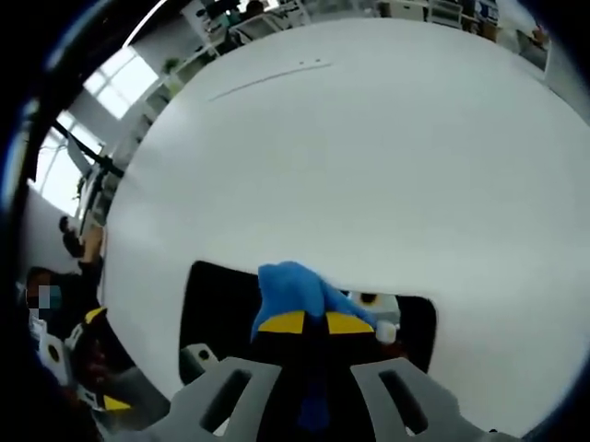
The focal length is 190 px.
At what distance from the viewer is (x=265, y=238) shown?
0.175 m

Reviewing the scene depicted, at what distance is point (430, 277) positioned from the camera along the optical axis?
120mm

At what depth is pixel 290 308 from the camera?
11.2cm

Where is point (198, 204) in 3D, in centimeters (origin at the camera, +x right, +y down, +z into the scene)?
(-13.7, -2.5, 22.3)

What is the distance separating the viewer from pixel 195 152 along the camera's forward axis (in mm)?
278

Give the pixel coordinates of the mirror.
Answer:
(219,299)

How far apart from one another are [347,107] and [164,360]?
412mm

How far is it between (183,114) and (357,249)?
569 millimetres

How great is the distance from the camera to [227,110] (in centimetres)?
30.1

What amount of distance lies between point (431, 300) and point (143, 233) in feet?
1.350

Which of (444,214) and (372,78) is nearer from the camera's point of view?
(444,214)

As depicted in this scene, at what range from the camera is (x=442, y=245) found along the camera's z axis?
0.125 metres

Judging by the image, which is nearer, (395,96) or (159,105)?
(395,96)

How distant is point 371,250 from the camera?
14.3cm

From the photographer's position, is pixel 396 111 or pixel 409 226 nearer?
pixel 409 226

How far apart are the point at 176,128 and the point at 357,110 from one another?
0.450m

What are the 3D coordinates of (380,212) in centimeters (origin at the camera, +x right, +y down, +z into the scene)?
(6.1, -1.0, 15.1)

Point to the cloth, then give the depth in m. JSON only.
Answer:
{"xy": [293, 293], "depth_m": 0.114}

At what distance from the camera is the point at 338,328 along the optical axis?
91 mm
